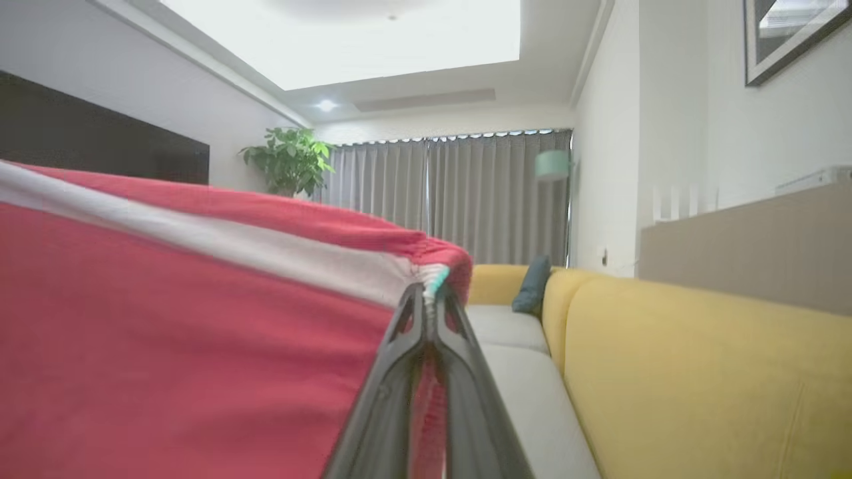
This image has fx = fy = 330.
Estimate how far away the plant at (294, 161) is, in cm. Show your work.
Real size ≈ 69.9 cm
Opposite edges: (268, 129), (316, 187)
Apparent size = √((316 - 268)² + (187 - 129)²) = 75 px
Depth = focal length × real size / apparent size = 330 × 69.9 / 75 = 307.6 cm
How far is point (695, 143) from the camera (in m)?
1.412
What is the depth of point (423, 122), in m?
3.810
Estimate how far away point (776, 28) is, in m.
0.943
